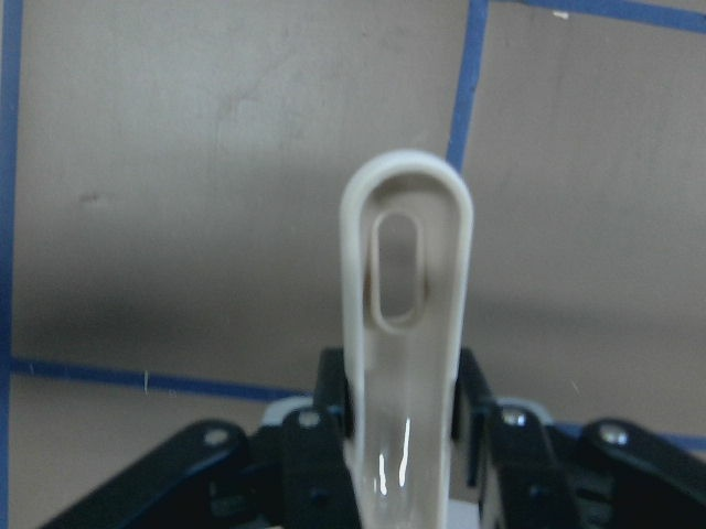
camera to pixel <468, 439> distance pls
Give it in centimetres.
12.4
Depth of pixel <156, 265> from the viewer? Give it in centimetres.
29.2
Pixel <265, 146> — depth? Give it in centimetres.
28.5
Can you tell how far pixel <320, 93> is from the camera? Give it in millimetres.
281
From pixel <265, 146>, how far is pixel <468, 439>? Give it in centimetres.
20.9
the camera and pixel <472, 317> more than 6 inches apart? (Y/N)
Y
